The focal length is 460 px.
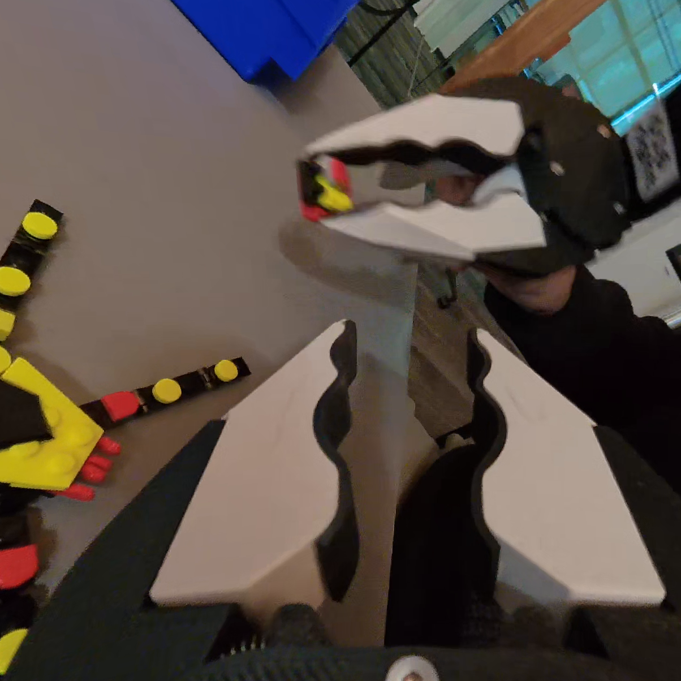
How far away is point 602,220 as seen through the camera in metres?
0.211

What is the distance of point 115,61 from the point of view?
0.239 metres

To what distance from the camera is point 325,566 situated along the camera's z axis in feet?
0.226

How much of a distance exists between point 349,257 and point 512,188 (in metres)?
0.119

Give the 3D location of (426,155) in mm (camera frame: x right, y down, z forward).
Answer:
(41, -79, 200)

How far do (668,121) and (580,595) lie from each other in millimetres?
215

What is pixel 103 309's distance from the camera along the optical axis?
6.66 inches

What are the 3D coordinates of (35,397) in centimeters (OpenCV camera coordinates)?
(-6.7, 1.5, 12.0)

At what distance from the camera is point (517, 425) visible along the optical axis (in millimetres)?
87

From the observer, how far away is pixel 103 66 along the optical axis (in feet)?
0.760

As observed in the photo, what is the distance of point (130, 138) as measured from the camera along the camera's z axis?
0.722 feet

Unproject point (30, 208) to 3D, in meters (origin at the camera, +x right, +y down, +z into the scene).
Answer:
(-0.092, -0.039, 0.166)

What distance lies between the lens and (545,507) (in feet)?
0.224

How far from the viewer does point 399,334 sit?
0.308m
